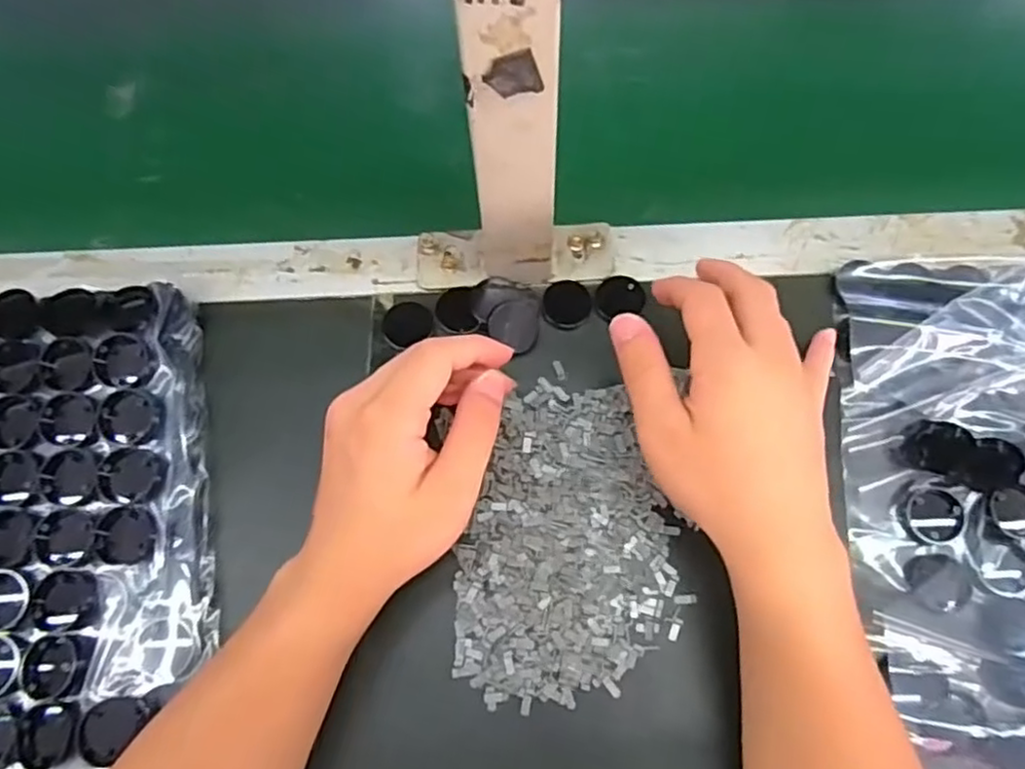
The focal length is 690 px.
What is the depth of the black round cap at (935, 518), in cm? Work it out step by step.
Endpoints: (897, 514), (964, 514)
Actual size: about 3.7 cm
Size in pixels = 964 - 897 = 67 px
Distance = focal length * actual size / size in pixels = 690 * 3.7 / 67 = 38.1 cm
